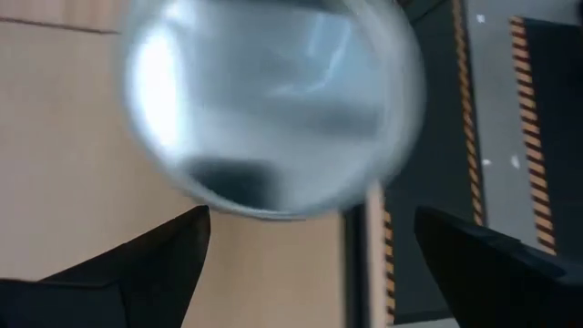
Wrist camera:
Q: Distance of the spot at pixel (463, 87) from camera < 75 centimeters? Answer yes or no.
A: No
Q: How far from the camera would you say the spot at pixel (556, 157) is?
A: ~142 centimeters
Q: how far away is the spot at pixel (440, 124) from the camera in this shot
A: ~127 centimeters
Q: Is the spot at pixel (448, 273) set back farther from the camera than the spot at pixel (469, 18)? Answer yes or no.
A: No
Q: Ranking the spot at pixel (512, 311) and the spot at pixel (104, 49) by distance from the camera, which comes out farther?
A: The spot at pixel (104, 49)
